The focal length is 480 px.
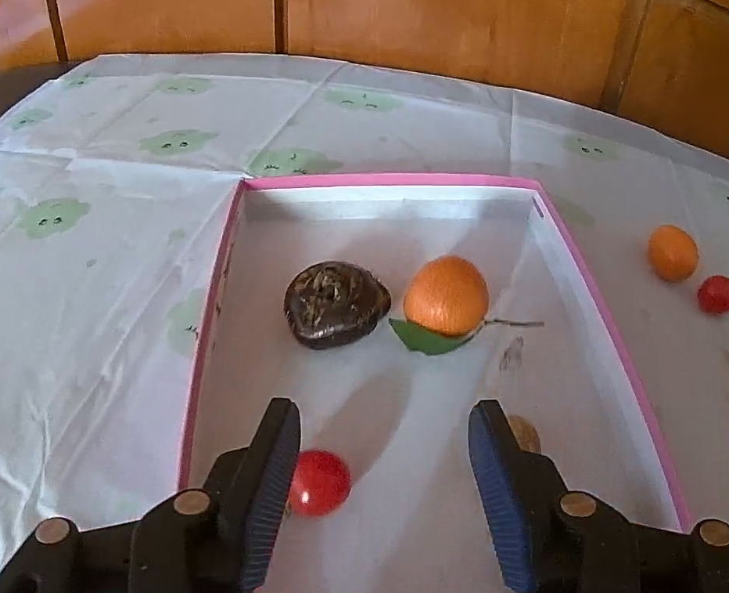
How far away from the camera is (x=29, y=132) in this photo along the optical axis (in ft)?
1.297

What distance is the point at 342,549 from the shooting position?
168 mm

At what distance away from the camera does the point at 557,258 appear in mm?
262

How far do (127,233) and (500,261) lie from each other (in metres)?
0.239

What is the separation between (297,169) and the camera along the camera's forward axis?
334 mm

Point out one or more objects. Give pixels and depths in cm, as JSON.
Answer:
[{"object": "shallow pink-edged tray", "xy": [607, 321], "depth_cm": 21.5}, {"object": "small red fruit", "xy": [318, 481], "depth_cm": 16.5}, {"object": "dark wrinkled fruit", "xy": [335, 305], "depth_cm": 21.8}, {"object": "green leaf", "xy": [432, 340], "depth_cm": 22.0}]

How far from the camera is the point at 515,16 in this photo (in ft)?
1.386

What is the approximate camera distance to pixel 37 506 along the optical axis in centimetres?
16.6

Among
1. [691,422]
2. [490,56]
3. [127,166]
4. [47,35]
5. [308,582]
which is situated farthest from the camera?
[47,35]

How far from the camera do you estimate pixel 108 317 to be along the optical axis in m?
0.243

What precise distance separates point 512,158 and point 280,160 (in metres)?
0.184

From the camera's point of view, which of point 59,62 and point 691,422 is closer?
point 691,422

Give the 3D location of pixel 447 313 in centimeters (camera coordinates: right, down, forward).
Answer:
(3.7, 0.8, 21.1)

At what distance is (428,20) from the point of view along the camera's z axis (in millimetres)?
451

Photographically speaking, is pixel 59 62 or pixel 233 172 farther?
pixel 59 62

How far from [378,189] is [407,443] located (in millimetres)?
156

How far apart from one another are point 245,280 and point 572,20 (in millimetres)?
422

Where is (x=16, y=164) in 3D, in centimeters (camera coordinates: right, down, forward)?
(-33.1, -12.1, 35.5)
